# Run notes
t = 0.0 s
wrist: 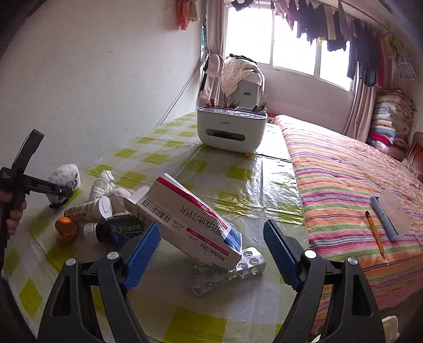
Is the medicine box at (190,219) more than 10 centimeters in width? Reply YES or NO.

NO.

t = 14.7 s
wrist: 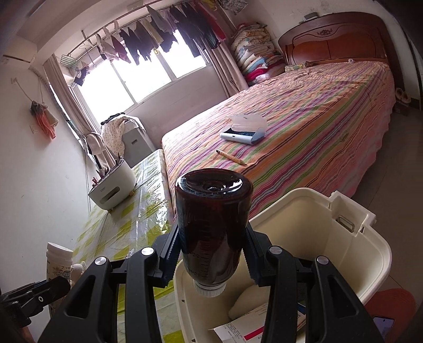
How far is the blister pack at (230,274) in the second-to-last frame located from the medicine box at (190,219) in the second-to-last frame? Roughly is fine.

approx 8 centimeters

